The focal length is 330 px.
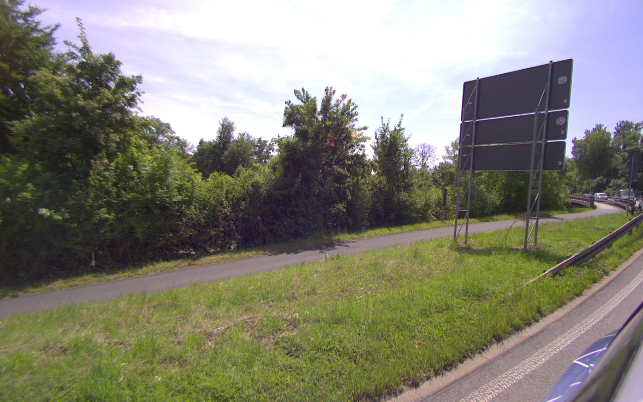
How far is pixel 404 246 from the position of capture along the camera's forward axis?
34.6ft

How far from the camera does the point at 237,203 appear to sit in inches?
503

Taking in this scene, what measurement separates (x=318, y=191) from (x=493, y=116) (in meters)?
7.43

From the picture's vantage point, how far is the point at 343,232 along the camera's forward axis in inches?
567

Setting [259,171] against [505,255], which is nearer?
[505,255]

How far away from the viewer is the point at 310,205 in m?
13.6

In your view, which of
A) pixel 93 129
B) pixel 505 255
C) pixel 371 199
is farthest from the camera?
pixel 371 199

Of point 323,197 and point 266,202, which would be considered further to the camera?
point 323,197

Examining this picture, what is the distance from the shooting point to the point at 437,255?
8406 millimetres

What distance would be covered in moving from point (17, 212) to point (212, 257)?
525cm

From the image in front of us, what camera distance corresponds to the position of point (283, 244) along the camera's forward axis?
12.6 meters

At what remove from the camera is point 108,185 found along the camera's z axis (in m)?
10.3

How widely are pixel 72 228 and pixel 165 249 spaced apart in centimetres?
270

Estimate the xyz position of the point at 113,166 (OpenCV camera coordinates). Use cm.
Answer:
(-677, -96, 1102)

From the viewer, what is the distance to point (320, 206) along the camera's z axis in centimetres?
1457

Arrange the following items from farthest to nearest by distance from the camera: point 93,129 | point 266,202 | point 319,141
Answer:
point 319,141, point 266,202, point 93,129

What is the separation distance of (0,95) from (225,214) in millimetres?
12420

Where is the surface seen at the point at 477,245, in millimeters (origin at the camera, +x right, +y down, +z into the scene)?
(4808, 1407, 9994)

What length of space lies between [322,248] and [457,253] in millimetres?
4972

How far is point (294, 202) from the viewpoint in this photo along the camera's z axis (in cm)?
1372

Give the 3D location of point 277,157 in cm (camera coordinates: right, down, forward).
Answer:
(-176, -168, 1474)

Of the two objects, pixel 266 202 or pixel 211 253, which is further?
pixel 266 202

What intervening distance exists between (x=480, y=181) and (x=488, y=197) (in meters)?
1.22
